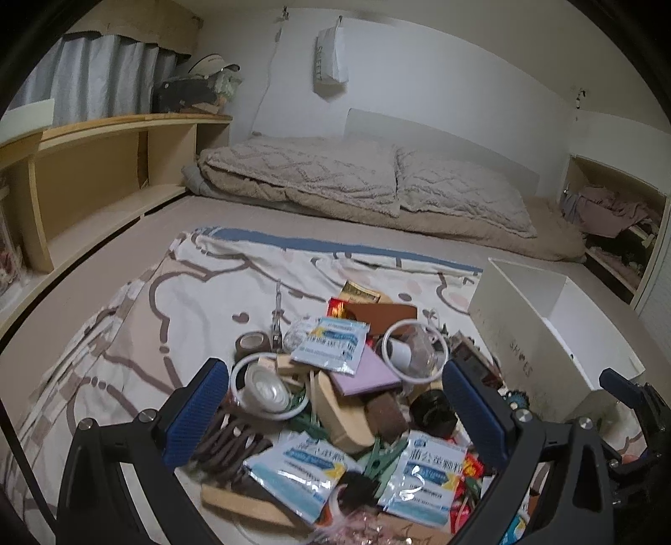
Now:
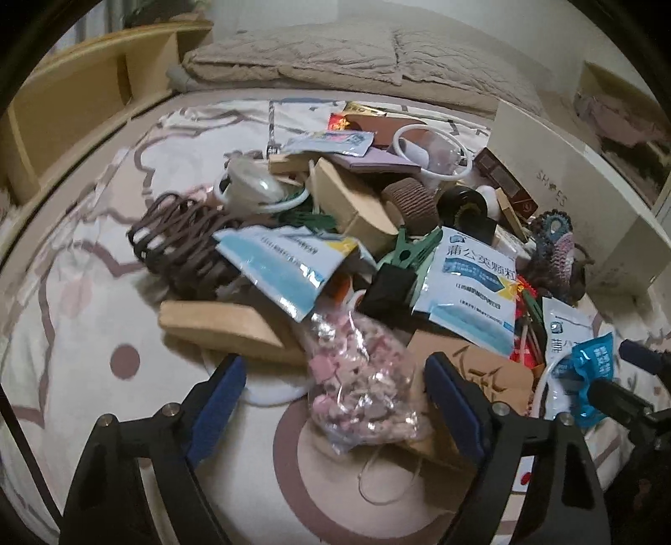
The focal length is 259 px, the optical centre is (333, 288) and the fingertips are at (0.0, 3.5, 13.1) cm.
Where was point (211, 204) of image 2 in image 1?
[231, 405]
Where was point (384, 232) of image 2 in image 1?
[364, 445]
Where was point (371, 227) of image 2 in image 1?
[354, 443]
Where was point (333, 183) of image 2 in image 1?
[328, 403]
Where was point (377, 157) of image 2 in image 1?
[366, 373]
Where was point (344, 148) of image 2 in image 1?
[340, 363]
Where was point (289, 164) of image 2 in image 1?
[293, 369]
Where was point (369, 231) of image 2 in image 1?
[353, 444]
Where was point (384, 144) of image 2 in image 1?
[375, 334]
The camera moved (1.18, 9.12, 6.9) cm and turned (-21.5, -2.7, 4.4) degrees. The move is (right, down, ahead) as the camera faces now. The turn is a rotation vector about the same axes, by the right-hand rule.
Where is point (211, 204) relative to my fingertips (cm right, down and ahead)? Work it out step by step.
Same point in image 1: (231, 405)
Lens distortion: too large to triangulate
Depth: about 16.9 cm
Right of the camera: about -9.0 cm
Down from the camera: about -6.2 cm
Offset = (right, down, depth) - fingertips = (-9.0, -6.2, 16.9) - (0.0, 3.5, 13.1) = (-9.0, -9.7, 3.8) cm
Would closing now pinch that exact spot? no
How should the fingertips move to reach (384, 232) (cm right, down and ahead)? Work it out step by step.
Same point in image 1: (364, 445)
Lens distortion: too large to triangulate
Depth: about 16.3 cm
Right of the camera = (x - centre x) * depth / focal length = (384 - 333) * 16.3 / 259 = 3.2 cm
Down from the camera = (y - centre y) * depth / focal length = (232 - 288) * 16.3 / 259 = -3.5 cm
Offset = (right, down, depth) - fingertips = (3.2, -3.5, 16.3) - (0.0, 3.5, 13.1) = (3.2, -7.0, 3.2) cm
Would closing now pinch that exact spot? no
